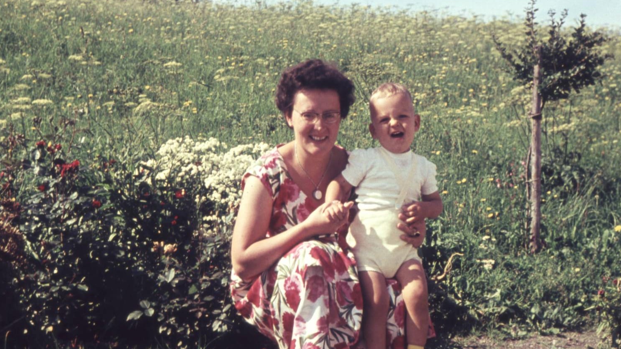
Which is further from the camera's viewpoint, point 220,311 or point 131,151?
point 131,151

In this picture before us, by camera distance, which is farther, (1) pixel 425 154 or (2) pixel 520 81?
(1) pixel 425 154

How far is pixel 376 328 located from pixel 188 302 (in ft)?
3.16

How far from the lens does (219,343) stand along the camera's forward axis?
3.37 metres

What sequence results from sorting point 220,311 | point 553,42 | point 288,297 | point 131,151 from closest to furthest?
1. point 288,297
2. point 220,311
3. point 131,151
4. point 553,42

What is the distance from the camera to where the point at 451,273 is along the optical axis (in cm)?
436

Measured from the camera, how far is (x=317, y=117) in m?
2.84

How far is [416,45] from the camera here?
12359 millimetres

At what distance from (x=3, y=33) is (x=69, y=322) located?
769 centimetres

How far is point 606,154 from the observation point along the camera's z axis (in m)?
7.12

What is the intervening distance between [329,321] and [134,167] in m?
1.73

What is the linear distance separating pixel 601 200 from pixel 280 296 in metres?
4.48

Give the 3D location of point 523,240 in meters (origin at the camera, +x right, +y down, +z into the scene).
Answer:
(1.68, 0.52, 5.20)

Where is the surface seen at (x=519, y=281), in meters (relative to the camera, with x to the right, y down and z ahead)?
(1.44, 0.74, 4.51)

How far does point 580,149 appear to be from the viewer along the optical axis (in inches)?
278

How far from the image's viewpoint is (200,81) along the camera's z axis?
27.2 feet

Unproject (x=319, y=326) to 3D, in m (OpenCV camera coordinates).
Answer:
(0.03, 0.61, 2.59)

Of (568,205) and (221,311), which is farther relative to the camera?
(568,205)

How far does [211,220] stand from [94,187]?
63 centimetres

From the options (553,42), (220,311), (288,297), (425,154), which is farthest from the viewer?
(425,154)

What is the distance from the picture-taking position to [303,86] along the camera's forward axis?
2.85 m

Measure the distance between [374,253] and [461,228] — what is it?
248 centimetres

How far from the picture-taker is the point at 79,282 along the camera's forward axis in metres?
3.12
